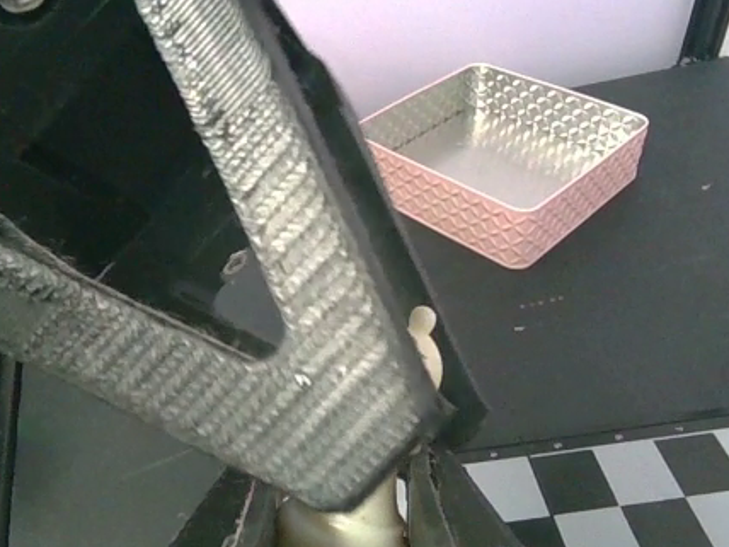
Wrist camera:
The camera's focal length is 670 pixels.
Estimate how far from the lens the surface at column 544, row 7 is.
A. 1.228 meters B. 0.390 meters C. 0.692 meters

C

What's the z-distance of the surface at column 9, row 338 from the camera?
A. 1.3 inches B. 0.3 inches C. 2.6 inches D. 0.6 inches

C

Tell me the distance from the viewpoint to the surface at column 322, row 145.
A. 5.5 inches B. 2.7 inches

B

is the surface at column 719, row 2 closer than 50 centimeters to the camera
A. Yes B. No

B

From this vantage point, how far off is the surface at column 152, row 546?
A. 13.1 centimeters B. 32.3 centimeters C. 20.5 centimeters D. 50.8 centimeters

B

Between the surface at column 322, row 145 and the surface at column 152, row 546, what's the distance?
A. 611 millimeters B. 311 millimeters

B

